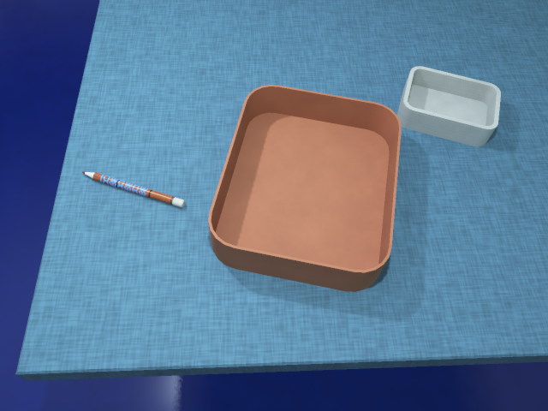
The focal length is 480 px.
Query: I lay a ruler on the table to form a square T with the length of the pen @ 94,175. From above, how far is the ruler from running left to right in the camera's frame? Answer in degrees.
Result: 75°
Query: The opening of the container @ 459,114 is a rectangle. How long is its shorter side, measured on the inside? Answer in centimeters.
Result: 7 cm
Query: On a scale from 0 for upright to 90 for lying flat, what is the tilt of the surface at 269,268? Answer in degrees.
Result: 0°
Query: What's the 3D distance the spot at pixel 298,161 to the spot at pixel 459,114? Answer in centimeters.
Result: 22 cm
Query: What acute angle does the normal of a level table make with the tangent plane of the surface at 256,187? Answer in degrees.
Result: 90°
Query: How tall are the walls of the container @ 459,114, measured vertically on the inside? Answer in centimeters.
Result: 3 cm
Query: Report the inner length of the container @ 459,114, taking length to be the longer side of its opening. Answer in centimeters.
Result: 10 cm
